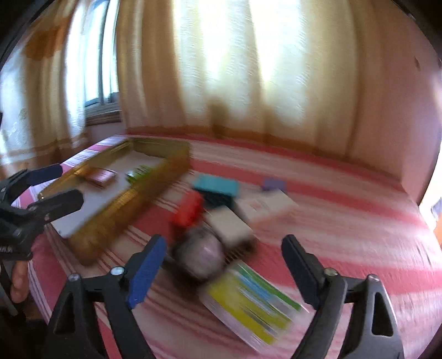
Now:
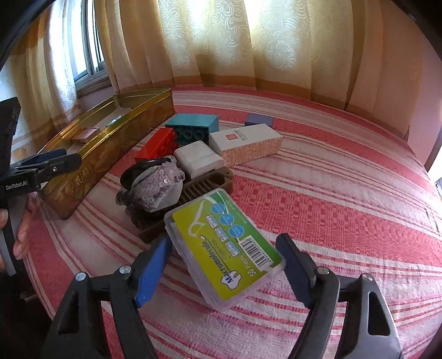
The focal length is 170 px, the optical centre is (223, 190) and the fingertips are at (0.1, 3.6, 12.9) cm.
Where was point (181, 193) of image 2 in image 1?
[220, 261]
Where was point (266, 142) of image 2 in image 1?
[283, 210]
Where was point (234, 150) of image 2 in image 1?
[258, 218]
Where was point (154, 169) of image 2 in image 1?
[195, 239]
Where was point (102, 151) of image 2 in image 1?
[130, 206]
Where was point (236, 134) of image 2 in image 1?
[258, 203]
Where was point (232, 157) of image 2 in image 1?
[256, 225]
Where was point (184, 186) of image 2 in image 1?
[222, 255]
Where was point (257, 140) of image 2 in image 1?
[277, 210]
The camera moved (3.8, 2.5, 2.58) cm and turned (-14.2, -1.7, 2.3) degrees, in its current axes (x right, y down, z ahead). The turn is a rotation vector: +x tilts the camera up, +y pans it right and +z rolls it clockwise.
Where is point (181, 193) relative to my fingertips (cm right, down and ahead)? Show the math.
Match in image 1: (220, 261)
Lens distortion: small
Without the rotation = (220, 261) rotated by (14.2, 1.7, -2.3) degrees = (227, 215)
Shift in x = 227 − 181 = 46 px
Pixels from centre = 227 − 223 = 4 px
Depth = (focal length × move right − pixels from centre × move ahead) / shift = (170 × 3.8 − 4 × 2.58) / 46 = (646 − 10.32) / 46 = 635.68 / 46 = 13.8 cm
Right of the camera = (x − centre x) × depth / focal length = (181 − 223) × 13.8 / 170 = -3.4 cm
Down from the camera = (y − centre y) × depth / focal length = (193 − 190) × 13.8 / 170 = 0.2 cm
From the fingertips = (right, down, depth) − fingertips = (-3.4, 0.2, 13.8) − (0.1, 3.6, 12.9) = (-3.5, -3.4, 0.9) cm
If I closed now, would that point be between the fingertips? no
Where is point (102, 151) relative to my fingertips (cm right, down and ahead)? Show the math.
Match in image 1: (130, 206)
Lens distortion: too large to triangulate
Estimated depth ≈ 17.5 cm
Right of the camera ≈ -15.5 cm
Down from the camera ≈ -5.0 cm
From the fingertips = (right, down, depth) − fingertips = (-15.5, -5.0, 17.5) − (0.1, 3.6, 12.9) = (-15.6, -8.6, 4.6) cm
If I closed now, would that point be between the fingertips? no
